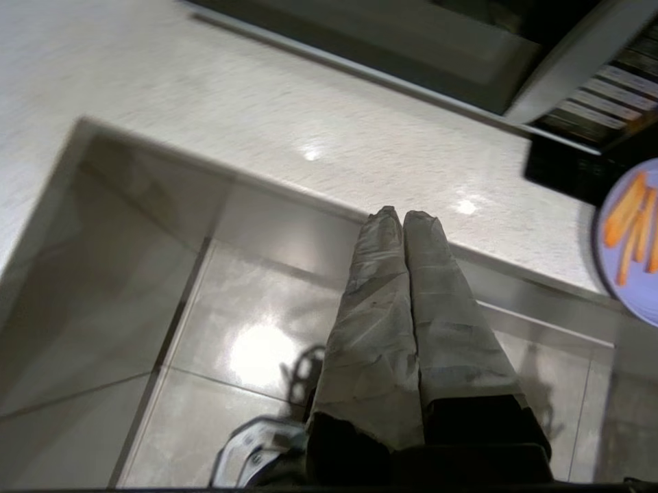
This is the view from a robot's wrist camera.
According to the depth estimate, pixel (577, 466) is 128.8 centimeters from the camera.
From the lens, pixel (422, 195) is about 49.9 centimeters away.
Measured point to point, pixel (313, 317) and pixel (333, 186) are 83.7 centimeters apart.
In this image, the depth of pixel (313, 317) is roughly 128.4 centimeters.
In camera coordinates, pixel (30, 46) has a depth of 50.6 centimeters.
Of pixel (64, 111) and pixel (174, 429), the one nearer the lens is pixel (64, 111).
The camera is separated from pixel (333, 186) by 49.3 centimeters.
